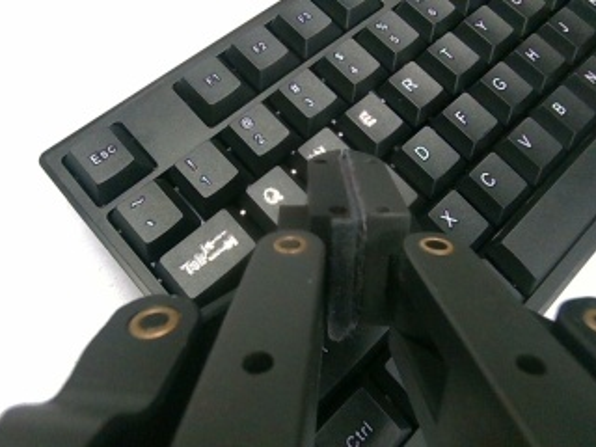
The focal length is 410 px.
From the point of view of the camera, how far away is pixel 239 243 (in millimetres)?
105

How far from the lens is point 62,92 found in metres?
0.140

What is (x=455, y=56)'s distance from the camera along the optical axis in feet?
0.418

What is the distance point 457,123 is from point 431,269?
0.068 metres

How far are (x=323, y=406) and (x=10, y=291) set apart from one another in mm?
94

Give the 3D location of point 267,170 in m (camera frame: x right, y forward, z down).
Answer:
(-0.009, 0.116, -0.015)

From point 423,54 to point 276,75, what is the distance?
4.9 centimetres

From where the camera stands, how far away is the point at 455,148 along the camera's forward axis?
0.399 feet

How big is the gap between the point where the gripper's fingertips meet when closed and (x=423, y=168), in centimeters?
3.0

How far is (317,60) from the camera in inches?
5.06

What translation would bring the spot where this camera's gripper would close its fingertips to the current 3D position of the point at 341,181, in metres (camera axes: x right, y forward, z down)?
(0.001, -0.018, -0.005)

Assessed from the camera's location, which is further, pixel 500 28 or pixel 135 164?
pixel 500 28

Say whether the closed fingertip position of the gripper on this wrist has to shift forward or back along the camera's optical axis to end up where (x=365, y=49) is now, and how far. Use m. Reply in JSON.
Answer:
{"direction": "forward", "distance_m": 0.024}

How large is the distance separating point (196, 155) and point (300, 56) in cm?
4.8

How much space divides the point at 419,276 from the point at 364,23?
99 mm

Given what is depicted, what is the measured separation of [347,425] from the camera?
94mm

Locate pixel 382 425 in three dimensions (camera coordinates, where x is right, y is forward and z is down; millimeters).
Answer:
(20, 95, 48)

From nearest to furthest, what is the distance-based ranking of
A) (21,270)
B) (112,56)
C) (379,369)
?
1. (379,369)
2. (21,270)
3. (112,56)

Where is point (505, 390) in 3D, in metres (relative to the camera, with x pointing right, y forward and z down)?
(0.025, 0.047, 0.020)

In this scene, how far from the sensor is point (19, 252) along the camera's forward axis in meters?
0.121

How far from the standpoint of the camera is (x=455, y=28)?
0.453 feet

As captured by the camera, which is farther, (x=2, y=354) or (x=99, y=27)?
(x=99, y=27)

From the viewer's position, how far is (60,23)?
15.0 centimetres

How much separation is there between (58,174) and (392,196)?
0.090 meters

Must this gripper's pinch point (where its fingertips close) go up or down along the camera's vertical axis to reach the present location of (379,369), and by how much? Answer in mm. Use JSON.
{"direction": "down", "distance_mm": 41}

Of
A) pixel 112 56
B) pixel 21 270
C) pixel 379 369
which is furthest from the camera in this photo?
pixel 112 56

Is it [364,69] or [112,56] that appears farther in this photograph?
[112,56]
